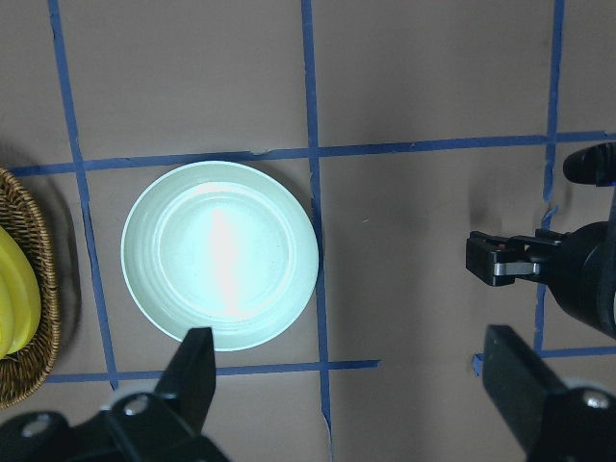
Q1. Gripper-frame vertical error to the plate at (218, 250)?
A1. down by 4.7cm

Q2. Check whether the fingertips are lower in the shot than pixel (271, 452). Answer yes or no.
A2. no

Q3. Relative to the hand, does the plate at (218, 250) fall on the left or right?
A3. left

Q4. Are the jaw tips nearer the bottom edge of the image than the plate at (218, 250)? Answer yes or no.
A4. yes

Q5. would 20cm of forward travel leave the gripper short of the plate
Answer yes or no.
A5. yes

